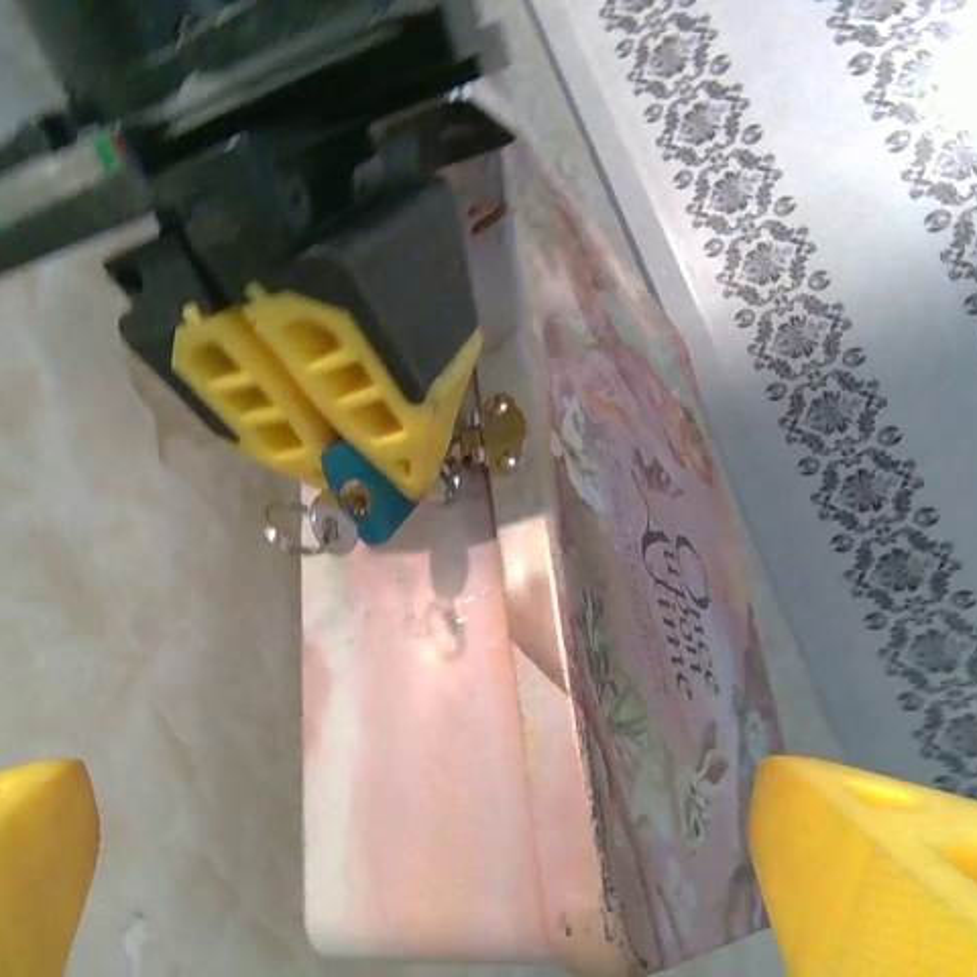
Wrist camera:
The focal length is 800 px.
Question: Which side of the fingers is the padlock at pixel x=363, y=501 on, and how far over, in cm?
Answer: left 1.3

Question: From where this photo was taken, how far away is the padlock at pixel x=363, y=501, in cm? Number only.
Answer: 18.2

